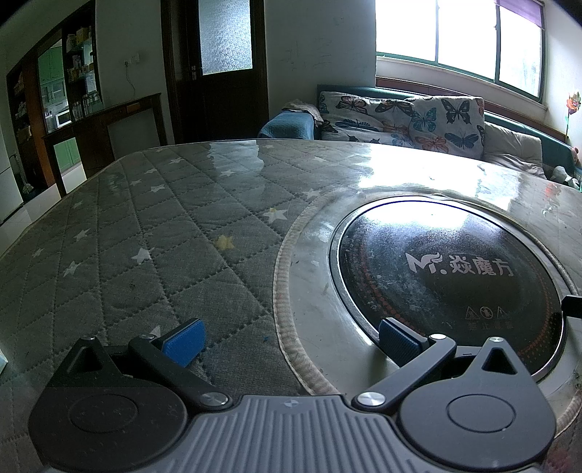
**For this image, determine the depth of the black round induction cooktop at pixel [447, 269]. Use m.**
0.205

**Please compute the straight-line distance between the black round induction cooktop at pixel [447, 269] and the grey star-patterned quilted cover at pixel [145, 254]. Use m.**
0.272

**Can you measure the dark door at pixel [222, 69] to point [253, 324]? Use m.**
2.530

**Which of these two is further from the camera: point [253, 324], the grey star-patterned quilted cover at pixel [145, 254]?**
grey star-patterned quilted cover at pixel [145, 254]

**Seen from the camera, which is farther off, point [461, 88] or point [333, 341]?**
point [461, 88]

**Work out how far point [333, 341] is from point [403, 287]. Use m.**
0.074

**Work out how far point [244, 34] is from the camera's viewpoint. Use m.**
1.684

**how much further back is the dark door at pixel [222, 69] compared to point [240, 291]
Use m.**
1.726

